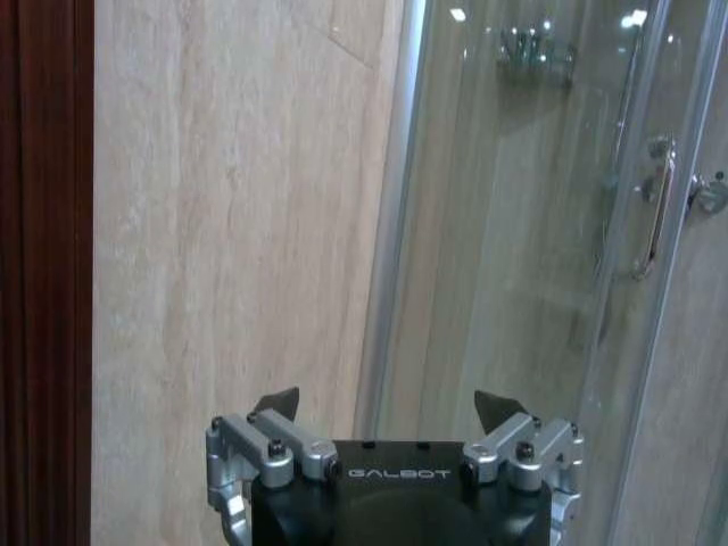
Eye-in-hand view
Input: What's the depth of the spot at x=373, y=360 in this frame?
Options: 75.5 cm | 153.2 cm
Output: 75.5 cm
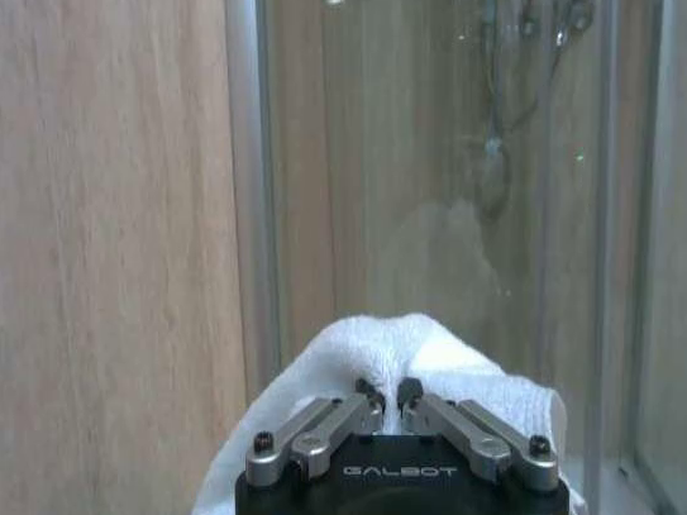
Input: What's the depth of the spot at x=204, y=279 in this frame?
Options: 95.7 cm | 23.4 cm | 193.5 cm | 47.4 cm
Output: 47.4 cm
